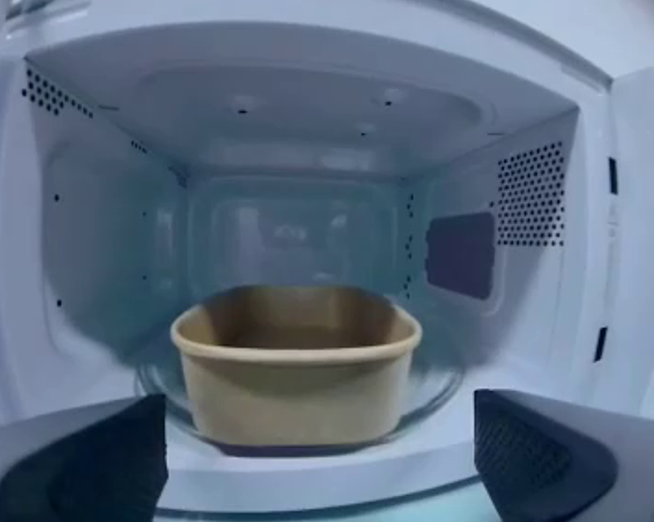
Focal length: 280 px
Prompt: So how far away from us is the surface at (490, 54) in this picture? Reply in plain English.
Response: The camera sees the surface at (490, 54) at a depth of 4.0 in.

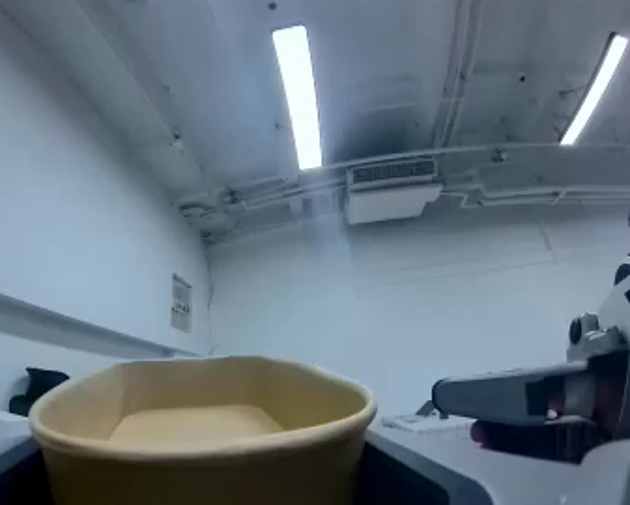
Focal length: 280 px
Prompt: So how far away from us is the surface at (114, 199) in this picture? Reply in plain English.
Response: The camera sees the surface at (114, 199) at a depth of 69.9 in.

